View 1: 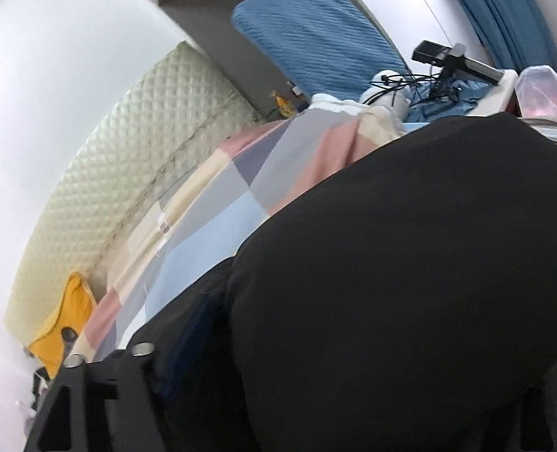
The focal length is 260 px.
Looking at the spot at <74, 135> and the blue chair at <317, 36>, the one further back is the spot at <74, 135>.
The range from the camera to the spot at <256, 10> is 51.1 cm.
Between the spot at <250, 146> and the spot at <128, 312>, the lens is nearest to the spot at <128, 312>.
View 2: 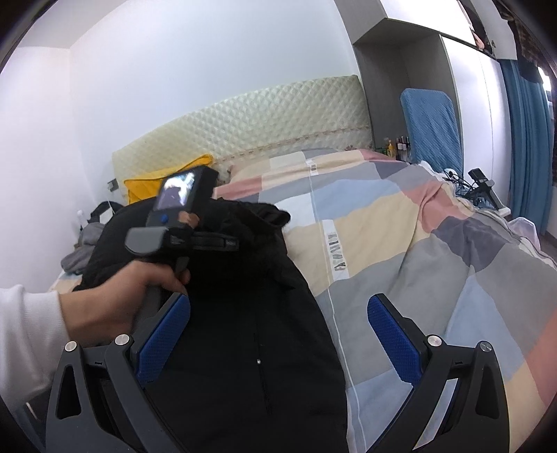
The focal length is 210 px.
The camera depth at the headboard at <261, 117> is 108.5 cm.
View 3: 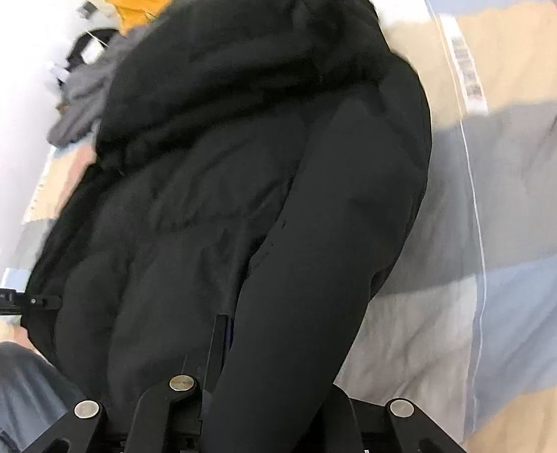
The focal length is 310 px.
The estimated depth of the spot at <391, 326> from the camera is 22.7 cm.
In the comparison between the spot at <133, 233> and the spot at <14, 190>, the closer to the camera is the spot at <133, 233>.
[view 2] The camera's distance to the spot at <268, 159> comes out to 110.0 cm.
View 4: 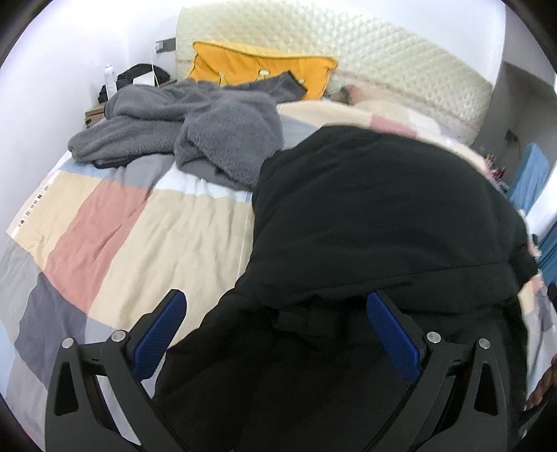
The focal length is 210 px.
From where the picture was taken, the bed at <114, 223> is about 27.0 cm away.
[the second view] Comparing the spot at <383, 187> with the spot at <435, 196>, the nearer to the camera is the spot at <435, 196>.
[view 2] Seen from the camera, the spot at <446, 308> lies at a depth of 19.5 cm.
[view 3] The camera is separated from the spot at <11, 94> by 102.3 cm.
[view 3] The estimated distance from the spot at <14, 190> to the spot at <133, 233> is 138.4 cm.
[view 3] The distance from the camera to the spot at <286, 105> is 31.5 cm.
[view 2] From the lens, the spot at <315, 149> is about 103.3 cm away.
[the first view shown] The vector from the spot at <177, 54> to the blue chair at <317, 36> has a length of 57.9 cm.
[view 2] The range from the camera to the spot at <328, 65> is 100.8 cm.
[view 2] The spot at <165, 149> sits 113.2 cm from the camera.
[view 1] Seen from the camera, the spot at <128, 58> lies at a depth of 81.6 cm.
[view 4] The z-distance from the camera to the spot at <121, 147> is 35.3 cm.
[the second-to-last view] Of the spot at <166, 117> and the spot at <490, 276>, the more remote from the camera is the spot at <166, 117>.
